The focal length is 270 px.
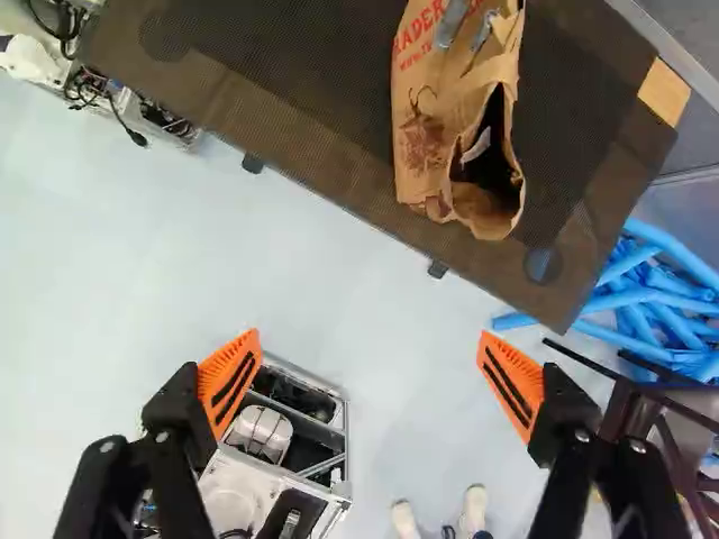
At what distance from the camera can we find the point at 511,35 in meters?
0.220

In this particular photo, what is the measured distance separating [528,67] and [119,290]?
153.9cm

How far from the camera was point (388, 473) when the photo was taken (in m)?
1.367

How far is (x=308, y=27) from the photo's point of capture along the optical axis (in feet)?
1.543

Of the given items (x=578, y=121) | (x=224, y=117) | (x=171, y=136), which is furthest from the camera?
(x=171, y=136)

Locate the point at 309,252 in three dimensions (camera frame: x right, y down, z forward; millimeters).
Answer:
(-264, -127, 1170)

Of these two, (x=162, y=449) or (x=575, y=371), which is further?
(x=575, y=371)

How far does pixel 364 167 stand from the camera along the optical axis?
0.515 meters

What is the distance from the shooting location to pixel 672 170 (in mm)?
807

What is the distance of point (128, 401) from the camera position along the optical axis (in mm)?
1161

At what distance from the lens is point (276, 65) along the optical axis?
475 millimetres

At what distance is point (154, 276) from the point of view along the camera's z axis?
3.618ft

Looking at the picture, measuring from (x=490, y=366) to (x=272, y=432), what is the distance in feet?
2.505

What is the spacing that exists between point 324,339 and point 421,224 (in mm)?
856

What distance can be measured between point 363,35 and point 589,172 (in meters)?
0.528

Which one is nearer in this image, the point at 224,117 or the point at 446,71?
the point at 446,71

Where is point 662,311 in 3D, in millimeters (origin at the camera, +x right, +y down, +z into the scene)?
(1356, 140, 1199)

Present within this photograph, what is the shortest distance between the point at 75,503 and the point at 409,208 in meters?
0.532

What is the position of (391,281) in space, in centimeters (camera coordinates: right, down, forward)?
(10.0, 0.1, 123.2)

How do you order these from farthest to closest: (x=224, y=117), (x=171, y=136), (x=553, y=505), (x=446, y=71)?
(x=171, y=136) → (x=224, y=117) → (x=446, y=71) → (x=553, y=505)

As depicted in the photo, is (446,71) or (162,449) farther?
(446,71)

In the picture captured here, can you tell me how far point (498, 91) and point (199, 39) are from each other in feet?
1.754

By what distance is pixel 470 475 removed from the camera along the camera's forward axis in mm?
1422
